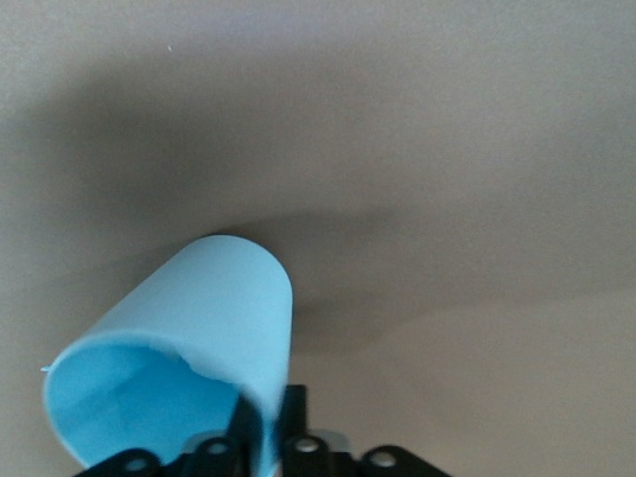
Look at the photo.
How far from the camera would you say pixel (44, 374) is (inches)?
9.8in

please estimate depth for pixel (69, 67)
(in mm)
173mm

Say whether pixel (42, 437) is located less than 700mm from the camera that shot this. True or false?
true

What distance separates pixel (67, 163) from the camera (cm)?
19.0cm

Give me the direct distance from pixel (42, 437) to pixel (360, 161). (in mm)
258mm

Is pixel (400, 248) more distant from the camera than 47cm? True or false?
false

